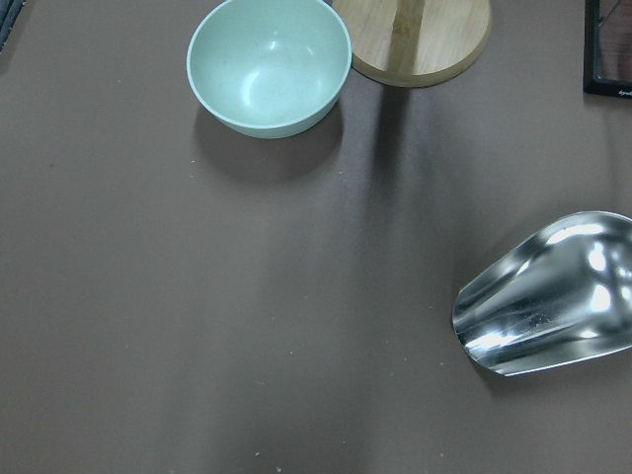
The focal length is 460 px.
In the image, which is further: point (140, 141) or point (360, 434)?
point (140, 141)

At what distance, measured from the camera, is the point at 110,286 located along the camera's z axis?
382 mm

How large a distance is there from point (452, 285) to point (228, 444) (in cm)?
21.1

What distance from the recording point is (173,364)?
0.36 meters

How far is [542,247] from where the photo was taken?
1.115 feet

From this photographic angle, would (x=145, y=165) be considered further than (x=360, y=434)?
Yes

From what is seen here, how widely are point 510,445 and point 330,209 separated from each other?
224 mm

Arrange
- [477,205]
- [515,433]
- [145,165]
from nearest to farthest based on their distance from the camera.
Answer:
1. [515,433]
2. [477,205]
3. [145,165]

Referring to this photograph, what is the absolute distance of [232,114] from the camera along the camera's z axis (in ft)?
1.33

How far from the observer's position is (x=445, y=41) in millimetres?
418

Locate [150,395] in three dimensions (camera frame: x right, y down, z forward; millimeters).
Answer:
(-129, 124, 355)

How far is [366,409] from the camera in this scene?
34.2 cm

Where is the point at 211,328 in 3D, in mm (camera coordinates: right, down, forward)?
(-85, 75, 367)

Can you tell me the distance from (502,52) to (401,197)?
0.17 metres

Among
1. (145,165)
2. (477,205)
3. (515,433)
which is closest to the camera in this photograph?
(515,433)

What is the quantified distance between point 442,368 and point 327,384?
0.09m

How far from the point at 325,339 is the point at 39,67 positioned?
387 millimetres

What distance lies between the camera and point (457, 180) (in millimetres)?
388

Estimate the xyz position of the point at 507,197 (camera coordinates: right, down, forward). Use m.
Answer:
(0.158, -0.032, 0.381)

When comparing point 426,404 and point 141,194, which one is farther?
point 141,194

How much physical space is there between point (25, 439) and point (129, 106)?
0.30 m

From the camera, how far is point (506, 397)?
1.108 feet

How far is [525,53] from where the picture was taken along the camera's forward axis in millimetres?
419
